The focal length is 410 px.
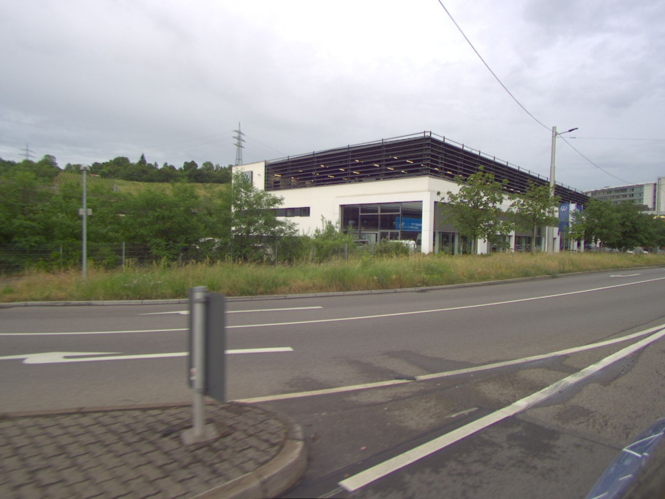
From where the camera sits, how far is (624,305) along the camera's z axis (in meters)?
11.7

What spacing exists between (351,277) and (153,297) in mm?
6706

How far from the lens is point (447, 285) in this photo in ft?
55.8

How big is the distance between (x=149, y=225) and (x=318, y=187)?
36.6 metres

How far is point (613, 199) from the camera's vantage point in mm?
46549

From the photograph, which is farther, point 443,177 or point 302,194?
point 302,194

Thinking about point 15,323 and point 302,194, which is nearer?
point 15,323

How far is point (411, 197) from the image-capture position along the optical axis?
1742 inches

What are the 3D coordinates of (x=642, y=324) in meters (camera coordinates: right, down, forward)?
(6.22, 1.44, 8.78)

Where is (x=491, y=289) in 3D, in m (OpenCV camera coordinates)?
(5.92, 1.43, 15.91)

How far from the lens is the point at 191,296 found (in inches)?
495

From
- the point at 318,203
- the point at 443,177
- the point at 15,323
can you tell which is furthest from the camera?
the point at 318,203

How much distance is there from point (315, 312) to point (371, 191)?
39110 millimetres

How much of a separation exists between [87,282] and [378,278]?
387 inches

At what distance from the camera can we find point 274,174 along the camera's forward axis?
62.5 meters

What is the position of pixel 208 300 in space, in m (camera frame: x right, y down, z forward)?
(-3.74, 1.49, 12.21)

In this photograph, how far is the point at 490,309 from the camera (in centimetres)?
1066

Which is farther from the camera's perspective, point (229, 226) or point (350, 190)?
point (350, 190)

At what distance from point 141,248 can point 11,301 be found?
448 inches

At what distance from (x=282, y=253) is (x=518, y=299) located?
40.8 feet

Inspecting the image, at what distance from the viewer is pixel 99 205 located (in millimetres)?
18760

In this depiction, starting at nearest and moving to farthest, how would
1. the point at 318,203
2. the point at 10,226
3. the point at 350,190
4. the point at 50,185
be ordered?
the point at 10,226, the point at 50,185, the point at 350,190, the point at 318,203

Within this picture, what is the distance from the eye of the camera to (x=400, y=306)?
11.2 metres
